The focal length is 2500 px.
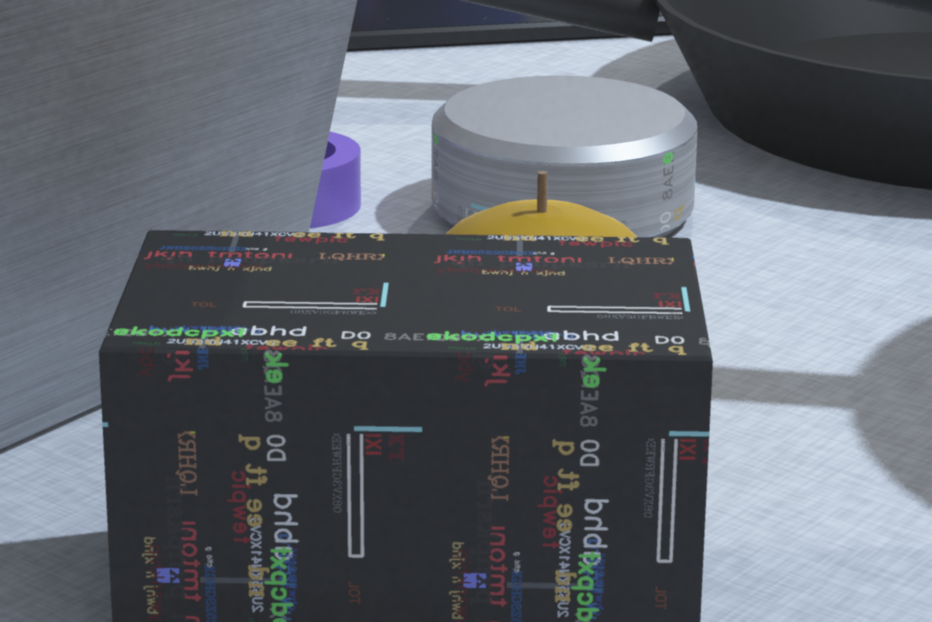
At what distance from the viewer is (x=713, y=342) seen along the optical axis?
712 millimetres

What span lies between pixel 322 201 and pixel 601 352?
11.83 inches

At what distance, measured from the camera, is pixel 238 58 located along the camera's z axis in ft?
2.104

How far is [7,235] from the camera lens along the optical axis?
60.0 centimetres

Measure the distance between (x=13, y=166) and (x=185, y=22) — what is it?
59mm

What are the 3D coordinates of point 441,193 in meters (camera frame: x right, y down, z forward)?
(-0.008, -0.037, 0.794)

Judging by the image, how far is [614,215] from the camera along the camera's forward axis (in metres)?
0.772

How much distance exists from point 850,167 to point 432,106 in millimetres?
163

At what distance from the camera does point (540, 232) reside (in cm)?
61.3

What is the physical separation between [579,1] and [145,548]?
43.1cm

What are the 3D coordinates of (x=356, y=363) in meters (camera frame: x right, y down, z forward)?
(-0.022, 0.011, 0.509)

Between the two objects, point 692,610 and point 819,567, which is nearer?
point 692,610

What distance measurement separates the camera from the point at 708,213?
2.671ft

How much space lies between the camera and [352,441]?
1.690 feet

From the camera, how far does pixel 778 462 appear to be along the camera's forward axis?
639 mm

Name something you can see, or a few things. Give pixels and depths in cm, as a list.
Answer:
- can (571, 139): 77.2 cm

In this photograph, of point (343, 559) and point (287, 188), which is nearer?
point (343, 559)

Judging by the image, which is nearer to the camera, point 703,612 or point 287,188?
point 703,612
